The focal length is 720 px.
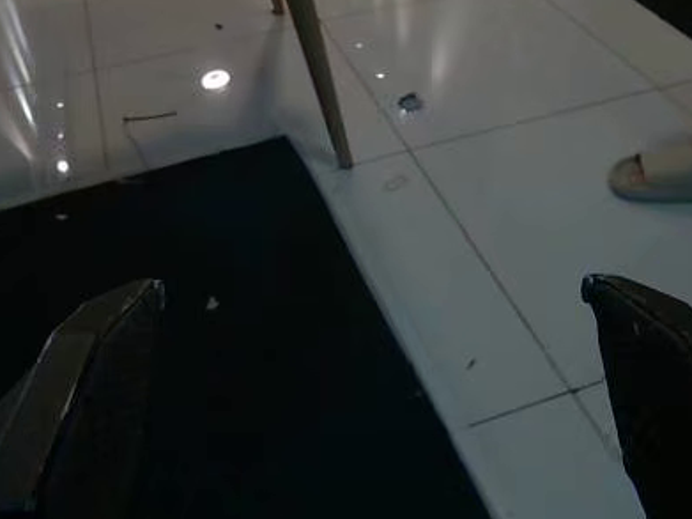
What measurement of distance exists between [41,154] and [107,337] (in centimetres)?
127.8

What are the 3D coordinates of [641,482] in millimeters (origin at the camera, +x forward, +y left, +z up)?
(96, -38, -28)

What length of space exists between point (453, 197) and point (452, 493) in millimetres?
470

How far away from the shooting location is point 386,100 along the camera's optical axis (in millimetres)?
1302

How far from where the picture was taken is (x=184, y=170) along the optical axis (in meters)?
1.195

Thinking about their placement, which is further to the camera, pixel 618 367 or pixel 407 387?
pixel 407 387

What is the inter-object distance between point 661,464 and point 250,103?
128.8 cm

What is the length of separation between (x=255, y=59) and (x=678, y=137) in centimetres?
79.4

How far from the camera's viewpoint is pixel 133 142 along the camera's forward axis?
125.1 cm

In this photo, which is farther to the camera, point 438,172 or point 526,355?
point 438,172

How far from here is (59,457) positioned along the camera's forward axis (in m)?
0.071

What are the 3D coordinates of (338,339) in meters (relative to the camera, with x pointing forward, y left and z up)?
(0.955, 0.010, -0.102)

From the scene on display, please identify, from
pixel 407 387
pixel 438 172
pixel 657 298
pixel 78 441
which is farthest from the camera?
pixel 438 172

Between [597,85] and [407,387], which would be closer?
[407,387]

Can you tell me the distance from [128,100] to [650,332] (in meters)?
1.366

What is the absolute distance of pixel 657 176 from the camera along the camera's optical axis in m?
1.076

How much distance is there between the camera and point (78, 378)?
0.257ft

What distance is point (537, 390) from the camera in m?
0.901

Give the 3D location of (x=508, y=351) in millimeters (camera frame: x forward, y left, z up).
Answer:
(939, -207, -115)

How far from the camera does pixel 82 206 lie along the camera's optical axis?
1.144m

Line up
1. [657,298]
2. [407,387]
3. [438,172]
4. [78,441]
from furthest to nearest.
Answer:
[438,172]
[407,387]
[657,298]
[78,441]

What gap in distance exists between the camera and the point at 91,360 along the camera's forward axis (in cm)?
8.1

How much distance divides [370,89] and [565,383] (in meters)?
0.667
